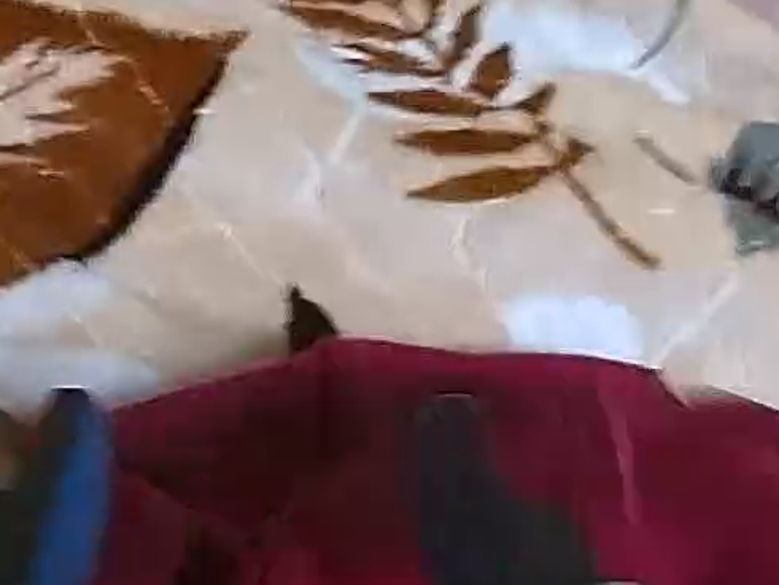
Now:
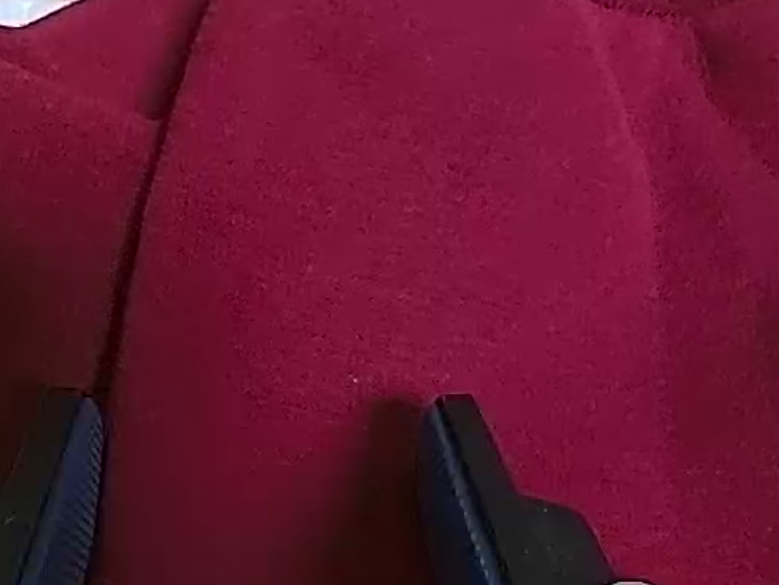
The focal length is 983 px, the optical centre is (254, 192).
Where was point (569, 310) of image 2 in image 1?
out of view
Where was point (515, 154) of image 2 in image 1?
out of view
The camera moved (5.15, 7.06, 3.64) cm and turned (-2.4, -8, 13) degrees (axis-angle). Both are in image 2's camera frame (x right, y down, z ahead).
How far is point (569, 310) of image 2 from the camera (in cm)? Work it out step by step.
In image 1: out of view, so can't triangulate
Estimated depth ≈ 13.2 cm
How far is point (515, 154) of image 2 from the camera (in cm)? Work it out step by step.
In image 1: out of view, so can't triangulate
Estimated depth ≈ 14.3 cm
